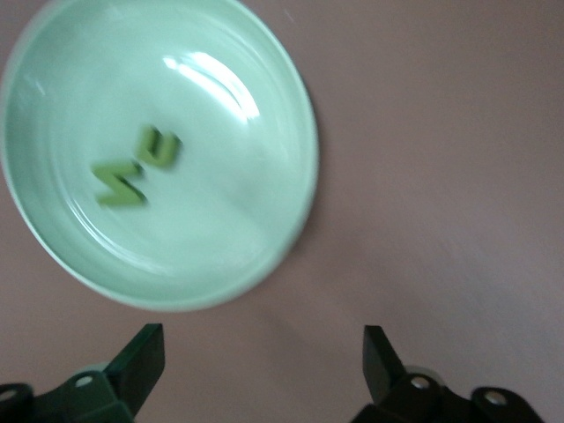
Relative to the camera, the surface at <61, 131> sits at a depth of 22.3 centimetres.
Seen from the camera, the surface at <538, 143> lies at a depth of 20.6 centimetres.
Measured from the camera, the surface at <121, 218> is 23.5 centimetres away.
